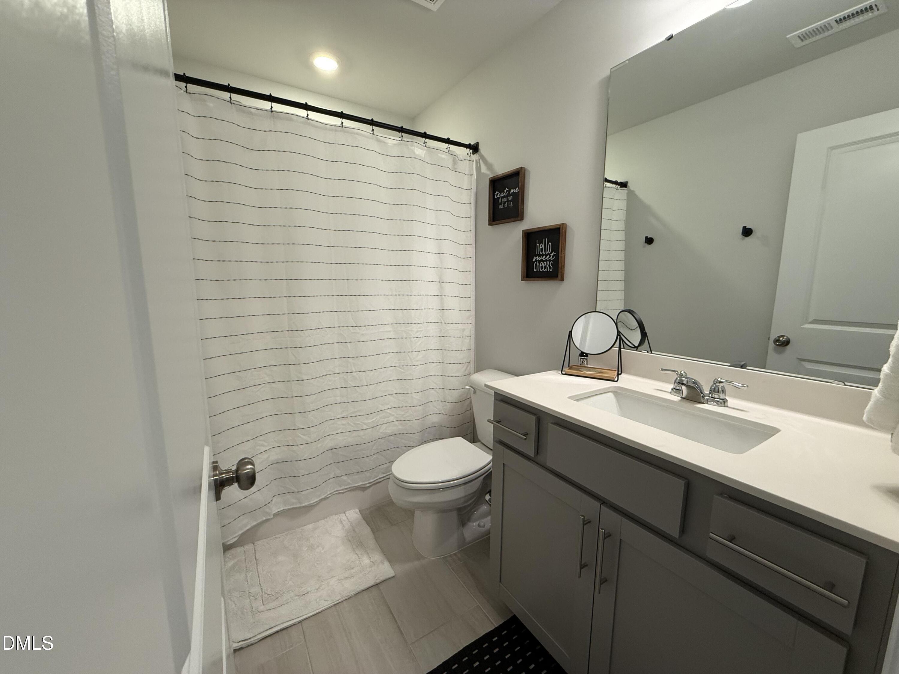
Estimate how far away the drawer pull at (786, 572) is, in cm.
64.7
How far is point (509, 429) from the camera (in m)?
1.213
